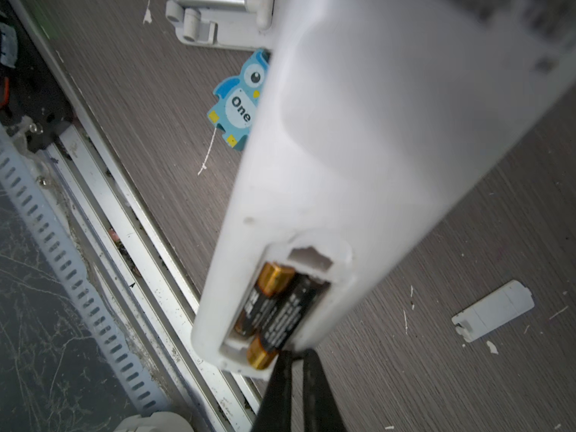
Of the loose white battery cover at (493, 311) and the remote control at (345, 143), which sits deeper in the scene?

the loose white battery cover

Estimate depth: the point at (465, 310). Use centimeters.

roughly 21.1 cm

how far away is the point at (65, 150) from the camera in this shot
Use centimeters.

roughly 28.5 cm

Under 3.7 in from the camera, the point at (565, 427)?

no

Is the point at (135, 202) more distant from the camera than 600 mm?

no

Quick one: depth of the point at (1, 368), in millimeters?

roughly 316 mm

